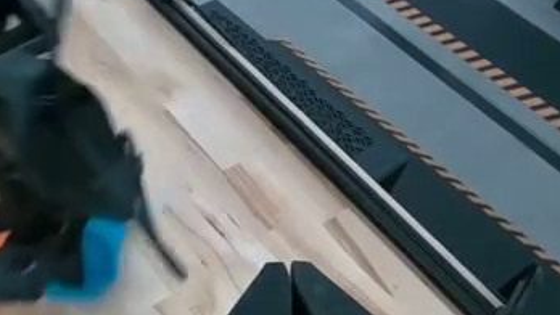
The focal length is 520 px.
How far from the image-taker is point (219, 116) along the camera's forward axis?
2.129 feet

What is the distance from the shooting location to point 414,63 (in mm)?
2054

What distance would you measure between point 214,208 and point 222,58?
23.6 cm

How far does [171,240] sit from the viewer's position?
1.713 ft

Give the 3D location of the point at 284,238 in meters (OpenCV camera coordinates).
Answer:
(0.003, 0.086, 0.549)

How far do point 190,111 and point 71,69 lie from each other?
6.49 inches

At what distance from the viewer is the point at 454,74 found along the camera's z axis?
2.05 metres

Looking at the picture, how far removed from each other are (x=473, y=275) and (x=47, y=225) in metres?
0.41

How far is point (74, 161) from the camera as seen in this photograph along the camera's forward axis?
30.6 centimetres

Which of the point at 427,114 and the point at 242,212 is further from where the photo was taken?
the point at 427,114

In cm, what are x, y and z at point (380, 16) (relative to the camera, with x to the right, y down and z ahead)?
(40.0, -56.6, 221.3)

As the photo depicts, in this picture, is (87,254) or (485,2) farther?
(485,2)

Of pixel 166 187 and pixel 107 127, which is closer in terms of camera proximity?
pixel 107 127

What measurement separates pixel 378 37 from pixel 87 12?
5.079 ft

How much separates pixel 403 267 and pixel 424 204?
0.68 metres

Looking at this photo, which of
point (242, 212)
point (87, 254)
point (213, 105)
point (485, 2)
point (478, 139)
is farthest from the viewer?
point (485, 2)

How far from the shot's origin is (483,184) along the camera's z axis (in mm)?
1717

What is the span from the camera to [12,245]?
35.2 centimetres

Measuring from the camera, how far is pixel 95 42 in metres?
0.70

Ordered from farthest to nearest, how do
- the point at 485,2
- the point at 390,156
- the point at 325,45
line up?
the point at 485,2
the point at 325,45
the point at 390,156

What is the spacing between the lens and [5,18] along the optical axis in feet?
1.05

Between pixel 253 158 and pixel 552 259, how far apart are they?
4.240ft

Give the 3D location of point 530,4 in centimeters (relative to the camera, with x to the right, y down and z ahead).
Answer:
(109.7, -67.3, 246.4)
